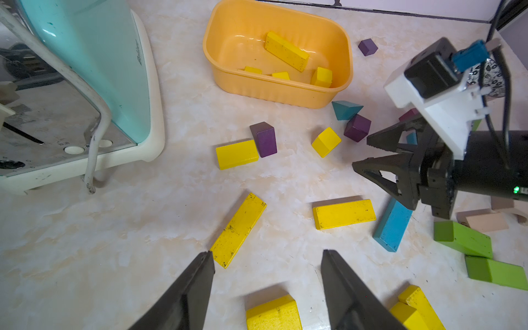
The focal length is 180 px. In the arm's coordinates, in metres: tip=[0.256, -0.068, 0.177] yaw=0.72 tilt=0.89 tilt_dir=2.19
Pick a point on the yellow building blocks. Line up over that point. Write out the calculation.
Yellow building blocks: pixel (286, 51)
Spot straight below the gripper: (250, 252)
Gap right in the picture: about 0.058 m
Gap up in the picture: about 0.326 m
Picture right, in the arm's axes = (cos(yaw), sin(yaw)) = (cos(0.72), sin(0.72)) = (0.752, 0.659)
Picture up, in the arm's axes = (-sin(yaw), cos(yaw)) = (-0.659, 0.752)
Move = gap right * picture right + gap up * picture up = 0.058 * (0.752, 0.659) + 0.326 * (-0.659, 0.752) = (-0.171, 0.283) m
Goal = tip + move = (0.256, -0.068) + (-0.171, 0.283) = (0.085, 0.215) m
Distance to move = sqrt((-0.171)^2 + 0.283^2) = 0.331 m
Lined up before moving (within 0.02 m)? 0.331 >= 0.02, so no
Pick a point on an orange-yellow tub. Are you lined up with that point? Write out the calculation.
Orange-yellow tub: pixel (271, 91)
Spot straight below the gripper: (250, 252)
Gap right in the picture: about 0.026 m
Gap up in the picture: about 0.225 m
Picture right, in the arm's axes = (cos(yaw), sin(yaw)) = (cos(0.72), sin(0.72)) = (0.752, 0.659)
Picture up, in the arm's axes = (-sin(yaw), cos(yaw)) = (-0.659, 0.752)
Move = gap right * picture right + gap up * picture up = 0.026 * (0.752, 0.659) + 0.225 * (-0.659, 0.752) = (-0.129, 0.186) m
Goal = tip + move = (0.256, -0.068) + (-0.129, 0.186) = (0.127, 0.118) m
Distance to move = sqrt((-0.129)^2 + 0.186^2) = 0.226 m
Lined up (within 0.02 m)? 0.226 >= 0.02, so no
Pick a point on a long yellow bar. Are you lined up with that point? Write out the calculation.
Long yellow bar: pixel (238, 229)
Spot straight below the gripper: (250, 252)
Gap right in the picture: about -0.018 m
Gap up in the picture: about 0.025 m
Picture right, in the arm's axes = (cos(yaw), sin(yaw)) = (cos(0.72), sin(0.72)) = (0.752, 0.659)
Picture up, in the arm's axes = (-sin(yaw), cos(yaw)) = (-0.659, 0.752)
Move = gap right * picture right + gap up * picture up = -0.018 * (0.752, 0.659) + 0.025 * (-0.659, 0.752) = (-0.030, 0.007) m
Goal = tip + move = (0.256, -0.068) + (-0.030, 0.007) = (0.226, -0.061) m
Distance to move = sqrt((-0.030)^2 + 0.007^2) = 0.031 m
Lined up (within 0.02 m)? 0.031 >= 0.02, so no
